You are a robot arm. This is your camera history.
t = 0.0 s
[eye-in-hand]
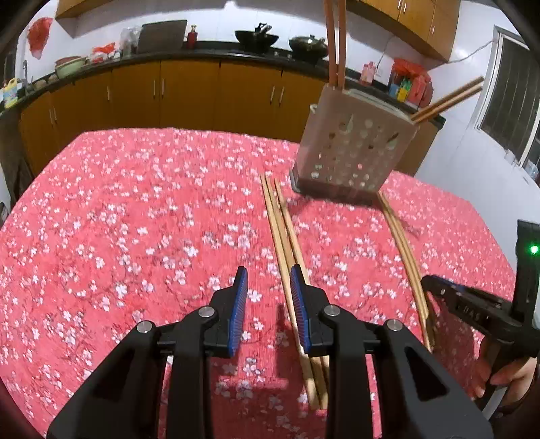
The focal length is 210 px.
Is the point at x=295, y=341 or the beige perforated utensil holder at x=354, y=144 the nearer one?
The point at x=295, y=341.
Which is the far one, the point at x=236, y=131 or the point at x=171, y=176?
The point at x=236, y=131.
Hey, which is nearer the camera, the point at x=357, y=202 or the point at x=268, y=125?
The point at x=357, y=202.
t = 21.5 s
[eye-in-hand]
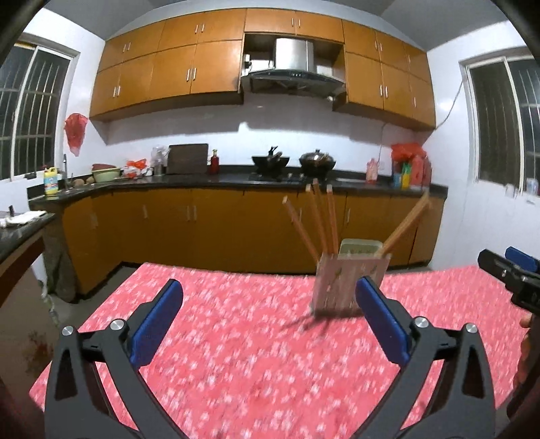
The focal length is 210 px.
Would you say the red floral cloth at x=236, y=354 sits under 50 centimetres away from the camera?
Yes.
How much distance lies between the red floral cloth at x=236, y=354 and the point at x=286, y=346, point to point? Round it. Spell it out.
Eight centimetres.
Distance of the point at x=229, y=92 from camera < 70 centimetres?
No.
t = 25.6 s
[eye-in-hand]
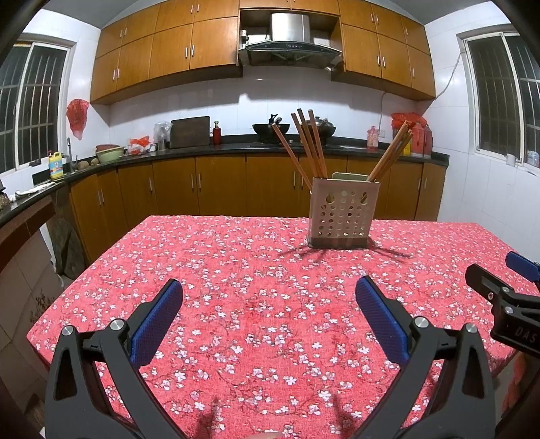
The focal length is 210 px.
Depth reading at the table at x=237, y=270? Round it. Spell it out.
Thirty-four centimetres.
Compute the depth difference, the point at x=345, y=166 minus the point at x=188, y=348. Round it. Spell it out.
One hundred twenty-eight centimetres.
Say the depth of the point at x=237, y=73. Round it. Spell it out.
One hundred fifty-five centimetres.
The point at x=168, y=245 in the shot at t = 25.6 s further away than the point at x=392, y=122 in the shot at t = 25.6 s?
No.
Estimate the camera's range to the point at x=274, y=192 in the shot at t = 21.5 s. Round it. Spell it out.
One hundred forty-four centimetres.
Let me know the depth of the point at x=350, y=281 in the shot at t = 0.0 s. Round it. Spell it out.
Nineteen centimetres.
